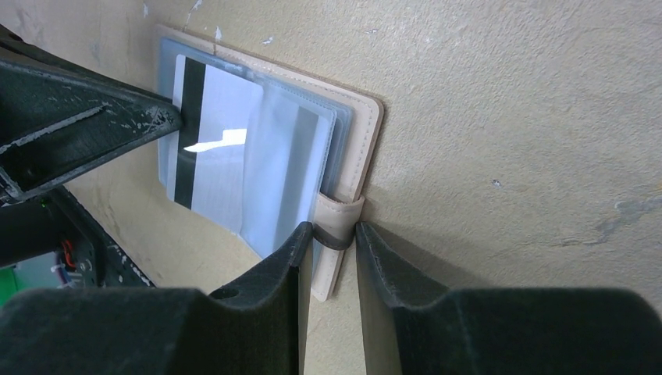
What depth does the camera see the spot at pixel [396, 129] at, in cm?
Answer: 13.0
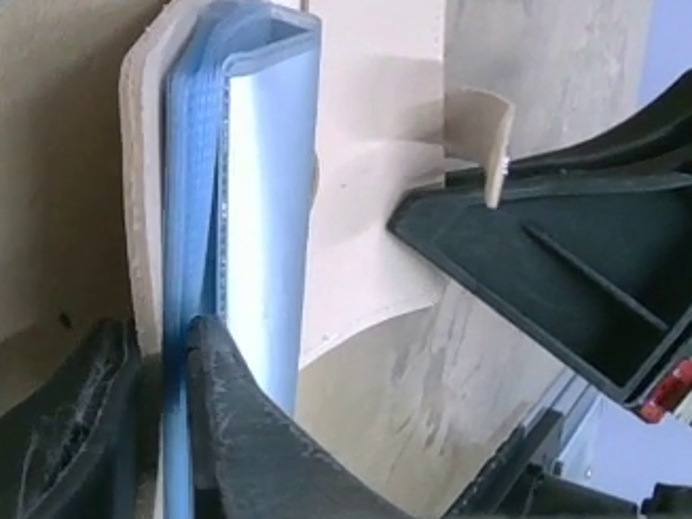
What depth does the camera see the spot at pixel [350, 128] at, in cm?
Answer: 22.1
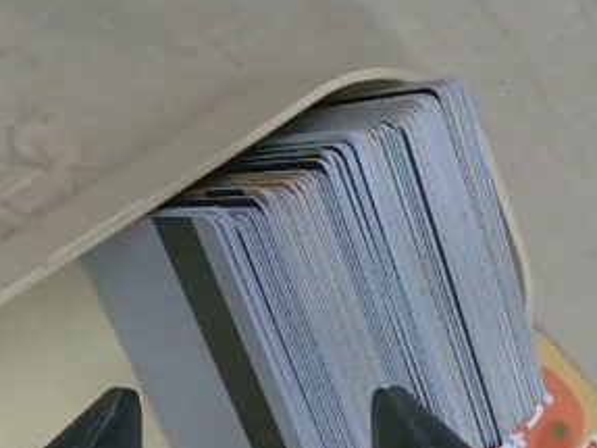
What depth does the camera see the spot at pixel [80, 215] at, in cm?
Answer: 19.1
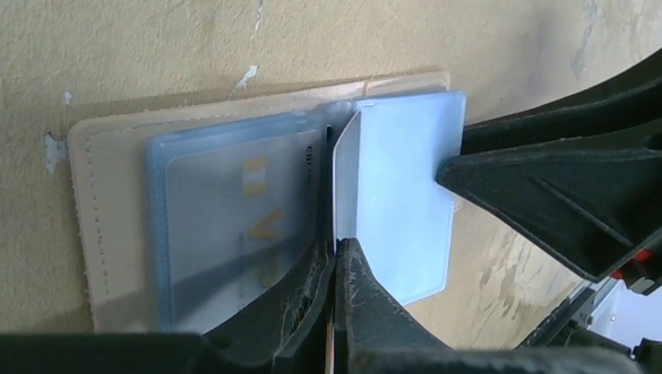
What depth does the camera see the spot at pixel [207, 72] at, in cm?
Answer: 13.3
